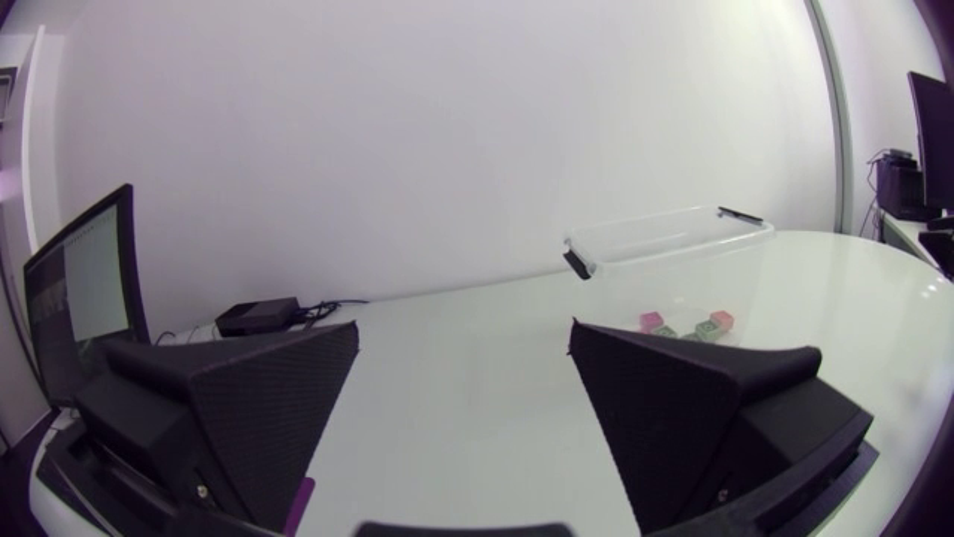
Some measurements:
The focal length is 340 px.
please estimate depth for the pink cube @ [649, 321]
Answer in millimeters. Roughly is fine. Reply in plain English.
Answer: Looks like 353 millimetres.
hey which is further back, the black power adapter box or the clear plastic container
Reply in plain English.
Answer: That would be the black power adapter box.
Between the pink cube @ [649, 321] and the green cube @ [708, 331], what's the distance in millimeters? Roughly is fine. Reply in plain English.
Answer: The distance is about 109 millimetres.
